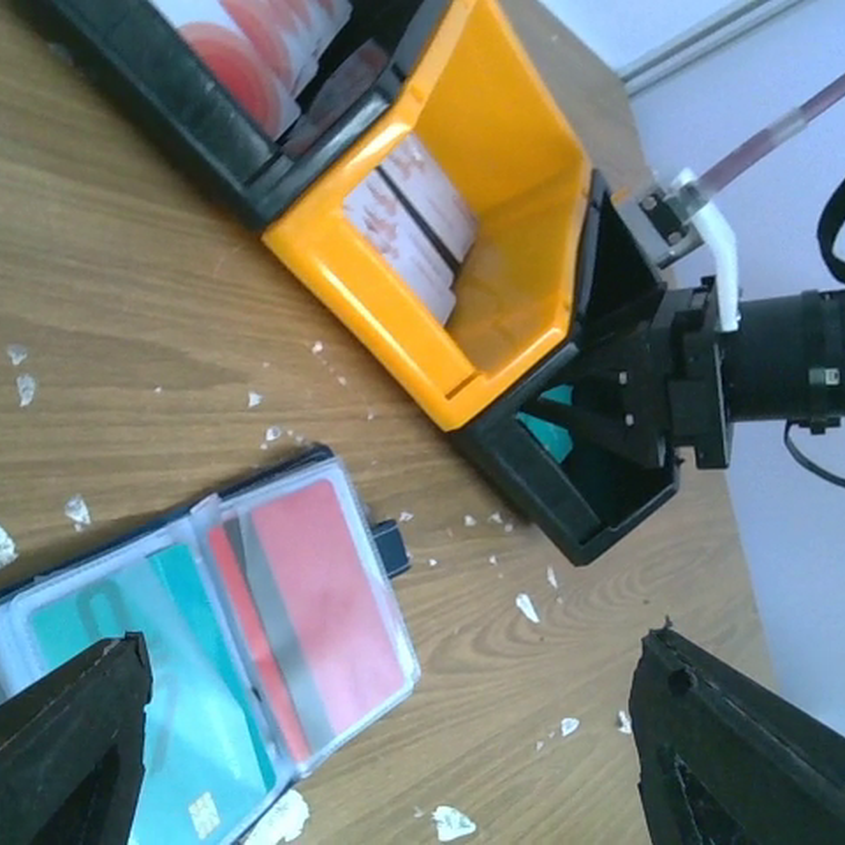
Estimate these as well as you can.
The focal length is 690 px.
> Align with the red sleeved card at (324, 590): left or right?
left
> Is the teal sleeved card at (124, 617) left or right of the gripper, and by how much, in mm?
74 millimeters left
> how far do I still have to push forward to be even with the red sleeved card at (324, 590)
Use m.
0.129 meters
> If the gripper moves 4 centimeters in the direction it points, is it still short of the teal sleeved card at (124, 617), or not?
yes
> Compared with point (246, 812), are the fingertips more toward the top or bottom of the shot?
top
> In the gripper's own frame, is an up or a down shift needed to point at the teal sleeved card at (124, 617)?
down
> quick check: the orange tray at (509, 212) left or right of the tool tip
right
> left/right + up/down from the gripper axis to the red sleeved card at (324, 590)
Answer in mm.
22 millimeters left, then 88 millimeters down
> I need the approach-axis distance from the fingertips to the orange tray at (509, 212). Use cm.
33.1 centimeters
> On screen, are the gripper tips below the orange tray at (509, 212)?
yes
